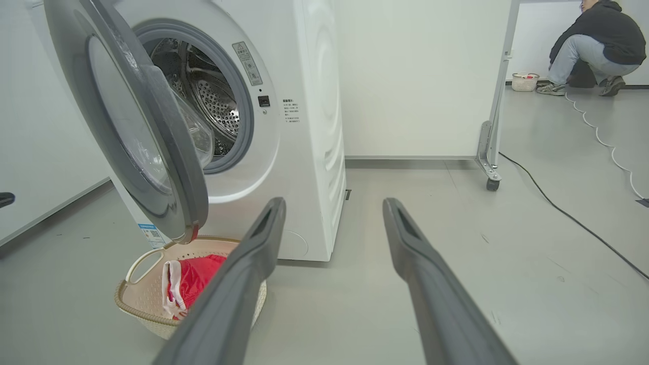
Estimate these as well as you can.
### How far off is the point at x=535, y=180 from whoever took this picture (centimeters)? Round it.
93 centimeters

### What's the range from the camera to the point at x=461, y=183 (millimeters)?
979 millimeters

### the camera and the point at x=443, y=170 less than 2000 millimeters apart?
yes

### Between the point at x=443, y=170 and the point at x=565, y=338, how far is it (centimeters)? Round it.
73 centimeters

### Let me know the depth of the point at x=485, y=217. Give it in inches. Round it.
31 inches

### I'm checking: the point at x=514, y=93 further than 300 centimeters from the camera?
no

